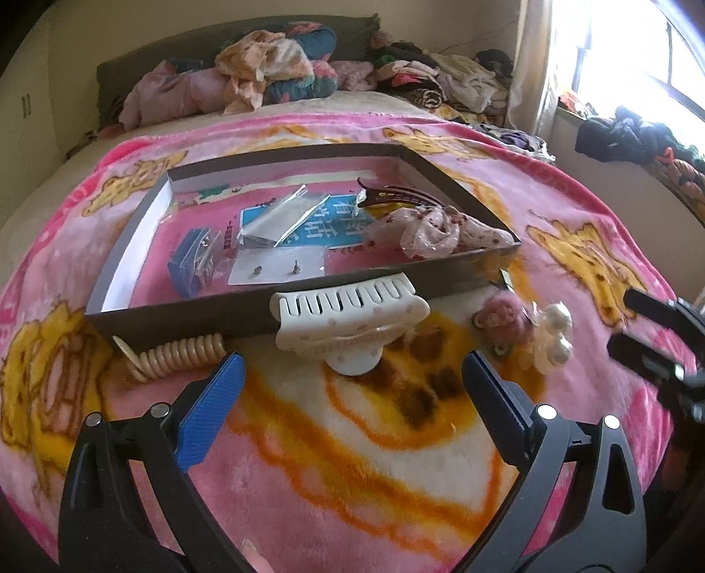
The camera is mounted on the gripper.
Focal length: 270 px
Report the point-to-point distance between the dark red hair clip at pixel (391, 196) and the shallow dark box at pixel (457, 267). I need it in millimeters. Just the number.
94

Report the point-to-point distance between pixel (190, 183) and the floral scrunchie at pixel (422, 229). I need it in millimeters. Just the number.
280

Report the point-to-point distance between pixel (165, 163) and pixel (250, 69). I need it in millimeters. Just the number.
743

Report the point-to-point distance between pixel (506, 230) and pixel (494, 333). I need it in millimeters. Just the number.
89

